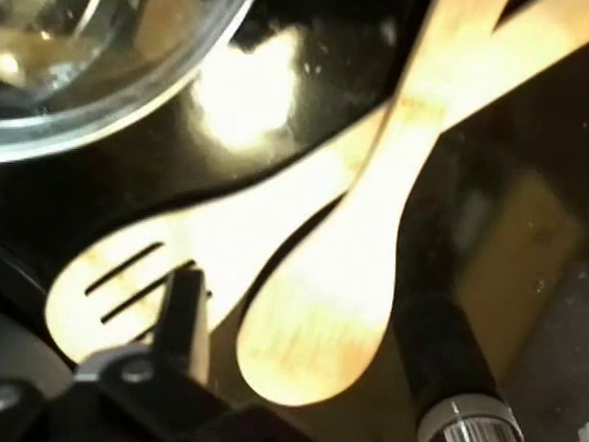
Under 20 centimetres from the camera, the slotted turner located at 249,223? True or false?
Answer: false
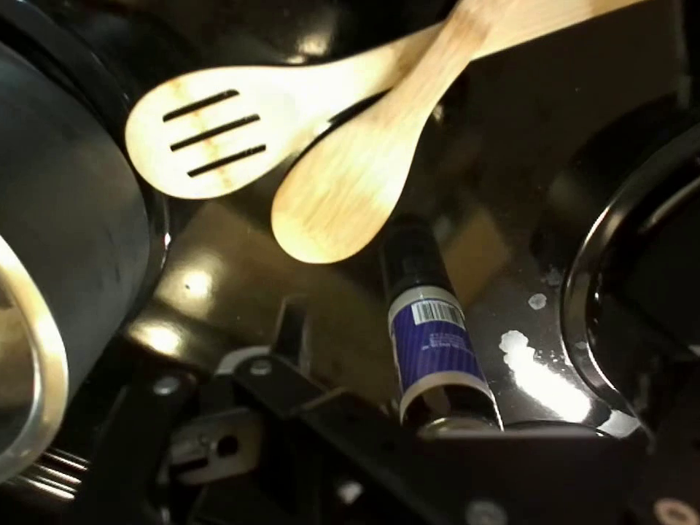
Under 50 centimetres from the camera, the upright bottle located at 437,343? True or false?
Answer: true
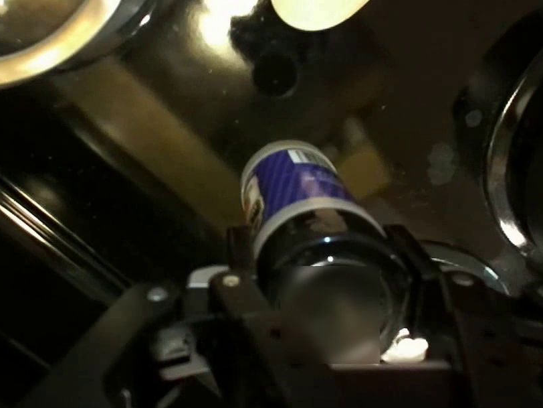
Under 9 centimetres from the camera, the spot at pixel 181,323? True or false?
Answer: false
